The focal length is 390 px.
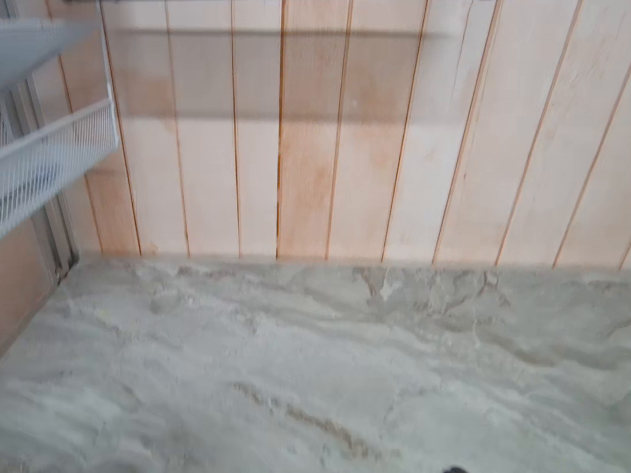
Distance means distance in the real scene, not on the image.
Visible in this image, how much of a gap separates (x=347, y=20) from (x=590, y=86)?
0.26 metres

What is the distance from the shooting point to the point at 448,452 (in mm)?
280

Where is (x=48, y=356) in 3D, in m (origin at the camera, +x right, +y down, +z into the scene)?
(-0.241, 0.101, 0.308)

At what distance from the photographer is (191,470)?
0.792ft

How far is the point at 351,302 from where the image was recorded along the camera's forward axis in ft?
1.36

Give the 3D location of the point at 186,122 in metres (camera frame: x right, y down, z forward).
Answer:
(-0.152, -0.123, 0.444)

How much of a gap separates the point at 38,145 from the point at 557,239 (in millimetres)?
569

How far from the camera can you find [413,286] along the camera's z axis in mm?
450

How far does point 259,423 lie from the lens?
0.28 metres

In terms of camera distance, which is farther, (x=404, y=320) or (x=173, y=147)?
(x=173, y=147)

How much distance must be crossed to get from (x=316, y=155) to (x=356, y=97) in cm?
7.0

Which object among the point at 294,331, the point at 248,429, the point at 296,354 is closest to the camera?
the point at 248,429

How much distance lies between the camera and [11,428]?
0.25 meters

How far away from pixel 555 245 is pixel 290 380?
0.40 meters

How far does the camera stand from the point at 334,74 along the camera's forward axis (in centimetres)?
44.3

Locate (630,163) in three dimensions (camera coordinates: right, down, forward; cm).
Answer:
(33.9, -7.2, 50.8)

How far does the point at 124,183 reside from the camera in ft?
1.52

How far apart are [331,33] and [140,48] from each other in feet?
0.67

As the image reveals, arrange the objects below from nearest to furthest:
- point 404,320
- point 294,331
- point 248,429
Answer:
1. point 248,429
2. point 294,331
3. point 404,320

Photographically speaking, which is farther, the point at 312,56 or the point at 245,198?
the point at 245,198

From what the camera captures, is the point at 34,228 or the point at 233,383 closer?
the point at 233,383

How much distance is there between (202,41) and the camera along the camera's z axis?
1.363 ft

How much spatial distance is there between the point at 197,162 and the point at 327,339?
253 mm
